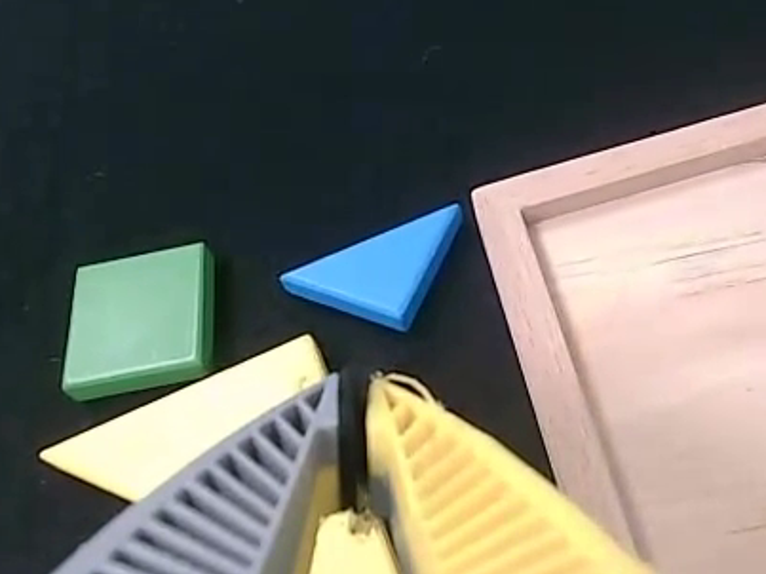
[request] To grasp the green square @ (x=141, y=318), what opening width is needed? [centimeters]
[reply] Around 3.5 centimeters, I'd say.
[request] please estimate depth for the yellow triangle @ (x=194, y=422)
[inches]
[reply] It's roughly 7.4 inches from the lens.
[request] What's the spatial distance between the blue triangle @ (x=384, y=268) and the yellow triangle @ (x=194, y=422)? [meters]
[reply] Somewhere around 0.054 meters.
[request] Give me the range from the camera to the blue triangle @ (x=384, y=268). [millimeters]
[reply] Its depth is about 201 millimeters.
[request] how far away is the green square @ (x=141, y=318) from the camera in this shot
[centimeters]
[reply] The depth is 20.4 centimeters.
